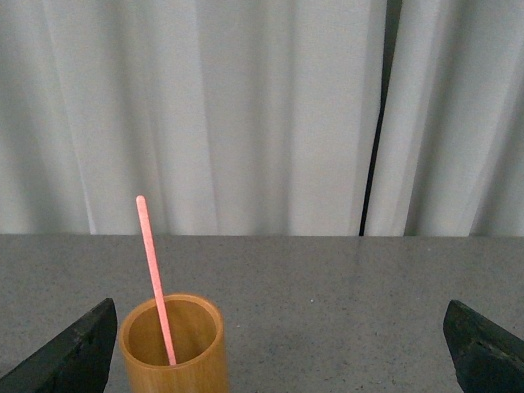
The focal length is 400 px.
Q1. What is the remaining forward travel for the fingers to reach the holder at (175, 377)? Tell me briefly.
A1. Around 4.2 inches to go.

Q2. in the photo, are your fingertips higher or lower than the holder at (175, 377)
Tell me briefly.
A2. The fingertips are higher in the photo.

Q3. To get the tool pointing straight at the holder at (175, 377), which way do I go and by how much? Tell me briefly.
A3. 2.1 inches left and 6.3 inches down, roughly.

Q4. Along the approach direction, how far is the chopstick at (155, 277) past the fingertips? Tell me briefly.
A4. Approx. 6.8 inches.

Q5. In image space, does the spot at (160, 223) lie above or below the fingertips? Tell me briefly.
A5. The spot at (160, 223) appears above the fingertips in the photo.

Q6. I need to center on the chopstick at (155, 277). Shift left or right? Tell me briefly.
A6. For the chopstick at (155, 277), it's left.

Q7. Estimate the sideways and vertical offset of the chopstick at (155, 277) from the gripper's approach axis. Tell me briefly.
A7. You'd move 3.0 inches left and 5.0 inches down.

